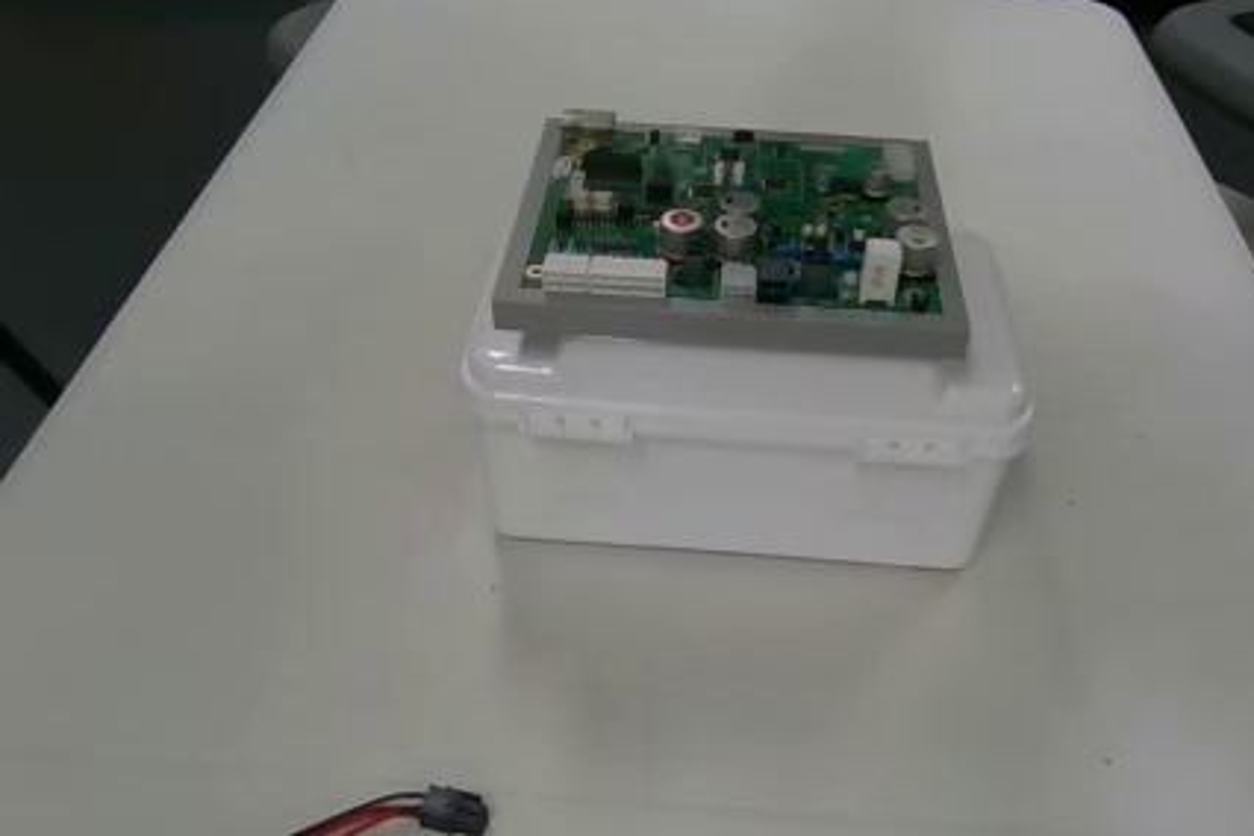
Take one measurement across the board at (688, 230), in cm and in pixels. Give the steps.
Real size ≈ 19.2 cm
Edge pixels: (518, 220), (950, 246)
Apparent size = √((950 − 518)² + (246 − 220)²) = 433 px
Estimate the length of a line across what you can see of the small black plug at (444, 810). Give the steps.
Real size ≈ 2.7 cm
Edge pixels: (419, 807), (486, 815)
Apparent size = √((486 − 419)² + (815 − 807)²) = 67 px
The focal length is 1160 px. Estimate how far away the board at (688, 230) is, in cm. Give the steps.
Depth = focal length × real size / apparent size = 1160 × 19.2 / 433 = 51.4 cm
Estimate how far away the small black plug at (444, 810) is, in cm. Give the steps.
Depth = focal length × real size / apparent size = 1160 × 2.7 / 67 = 46.7 cm
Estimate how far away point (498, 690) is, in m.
0.508
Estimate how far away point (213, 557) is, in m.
0.556
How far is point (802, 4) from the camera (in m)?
1.076
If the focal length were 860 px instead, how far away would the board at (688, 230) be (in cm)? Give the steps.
Depth = focal length × real size / apparent size = 860 × 19.2 / 433 = 38.1 cm
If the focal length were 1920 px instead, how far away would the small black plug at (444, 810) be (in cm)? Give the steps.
Depth = focal length × real size / apparent size = 1920 × 2.7 / 67 = 77.4 cm
